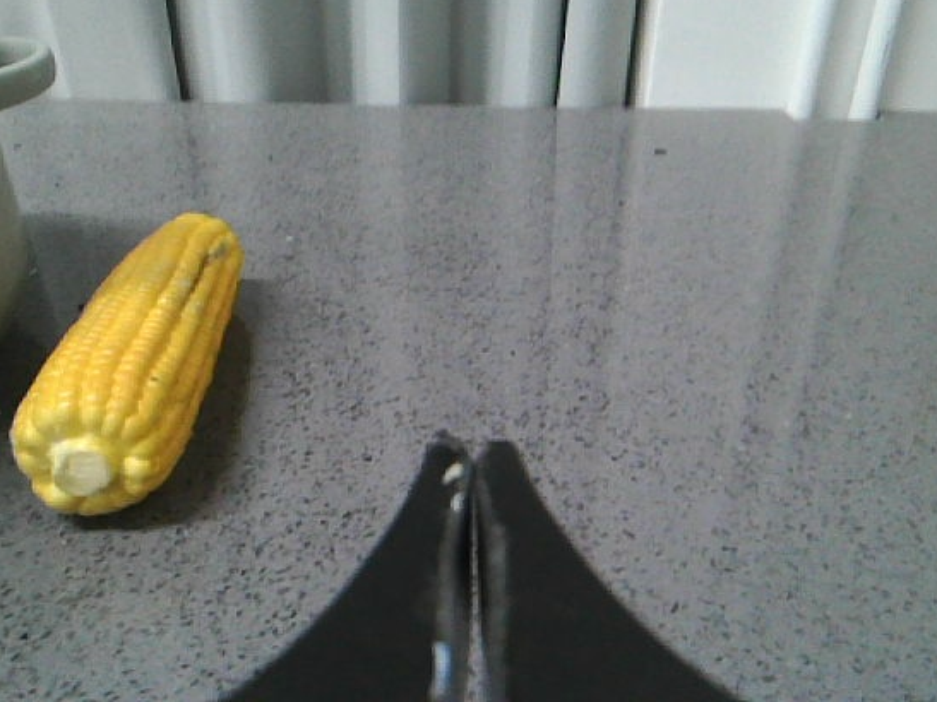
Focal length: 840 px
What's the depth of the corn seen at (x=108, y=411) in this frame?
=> 23.7 cm
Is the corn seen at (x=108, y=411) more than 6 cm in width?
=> No
